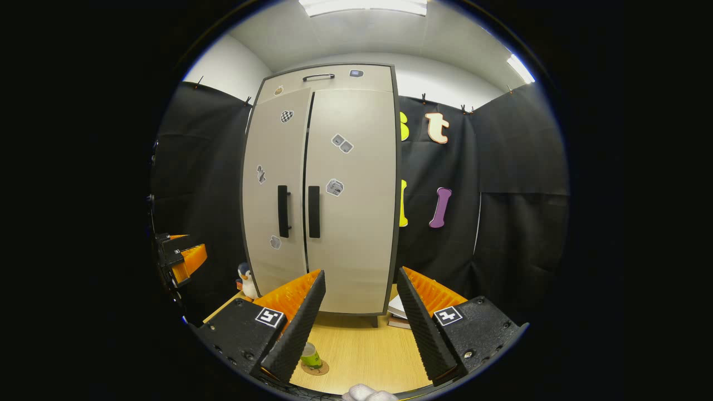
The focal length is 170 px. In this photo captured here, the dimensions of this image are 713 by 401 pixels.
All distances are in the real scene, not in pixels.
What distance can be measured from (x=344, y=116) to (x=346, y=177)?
0.204m

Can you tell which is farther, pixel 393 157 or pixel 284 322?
pixel 393 157

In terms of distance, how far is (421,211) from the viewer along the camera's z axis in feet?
3.247

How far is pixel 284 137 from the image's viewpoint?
405 millimetres

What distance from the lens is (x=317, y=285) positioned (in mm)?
123

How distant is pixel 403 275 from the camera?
13.0cm

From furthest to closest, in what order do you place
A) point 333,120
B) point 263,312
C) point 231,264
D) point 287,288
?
point 231,264, point 333,120, point 287,288, point 263,312

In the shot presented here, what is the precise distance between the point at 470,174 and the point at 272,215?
1210mm

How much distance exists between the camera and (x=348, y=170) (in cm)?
41.0

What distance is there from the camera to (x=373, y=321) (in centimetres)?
55.5

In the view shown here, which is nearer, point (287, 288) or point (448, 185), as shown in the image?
point (287, 288)

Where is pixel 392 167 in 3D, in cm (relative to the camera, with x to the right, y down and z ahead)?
(9.3, -13.8, 42.1)

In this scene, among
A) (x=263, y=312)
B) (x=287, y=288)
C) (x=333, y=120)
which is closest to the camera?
(x=263, y=312)

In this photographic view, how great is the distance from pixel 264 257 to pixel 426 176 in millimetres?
978

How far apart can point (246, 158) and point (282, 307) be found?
534mm

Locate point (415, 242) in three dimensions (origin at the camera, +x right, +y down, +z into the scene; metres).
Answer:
(0.372, 0.207, 1.019)

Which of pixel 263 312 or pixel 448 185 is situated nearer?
pixel 263 312

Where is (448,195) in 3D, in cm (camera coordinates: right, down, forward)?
(60.0, -13.5, 97.8)

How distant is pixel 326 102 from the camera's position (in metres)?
0.377

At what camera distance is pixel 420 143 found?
3.053 feet

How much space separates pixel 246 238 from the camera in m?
0.466

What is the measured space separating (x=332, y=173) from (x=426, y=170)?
761 mm

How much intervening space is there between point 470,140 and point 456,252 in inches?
37.87
